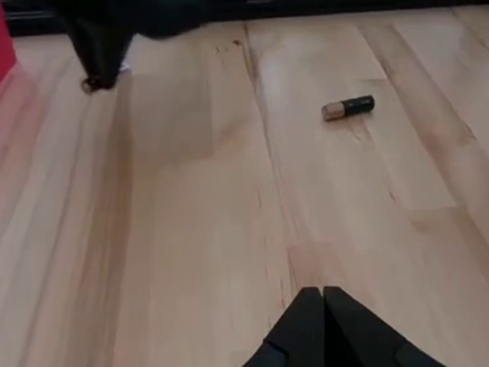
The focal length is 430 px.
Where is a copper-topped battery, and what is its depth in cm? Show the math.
Position in the image: (350, 107)
Endpoints: (322, 114), (373, 102)
Span in pixels = √((373 - 322)² + (114 - 102)²) = 52 px
Real span ≈ 5.0 cm
Depth = focal length · real span / span in pixels = 430 · 5.0 / 52 = 41.3 cm
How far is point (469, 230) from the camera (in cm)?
30.6
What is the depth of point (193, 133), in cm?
38.1
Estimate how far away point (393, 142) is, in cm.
37.2
